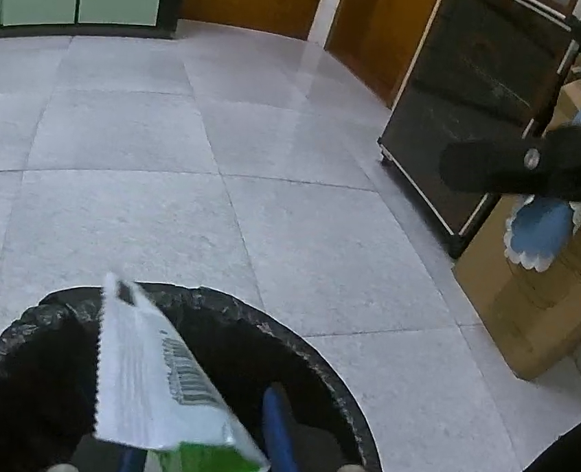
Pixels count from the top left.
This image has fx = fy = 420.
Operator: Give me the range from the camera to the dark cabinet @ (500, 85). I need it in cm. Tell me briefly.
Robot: Roughly 94.6 centimetres from the viewpoint.
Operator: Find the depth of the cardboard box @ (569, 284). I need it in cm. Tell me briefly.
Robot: Its depth is about 79.9 centimetres.
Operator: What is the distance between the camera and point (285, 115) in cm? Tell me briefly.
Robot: Maybe 148.0 centimetres.
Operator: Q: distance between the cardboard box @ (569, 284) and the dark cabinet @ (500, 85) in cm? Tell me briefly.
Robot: 50.5 centimetres or so.
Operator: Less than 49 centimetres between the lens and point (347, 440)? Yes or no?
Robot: Yes
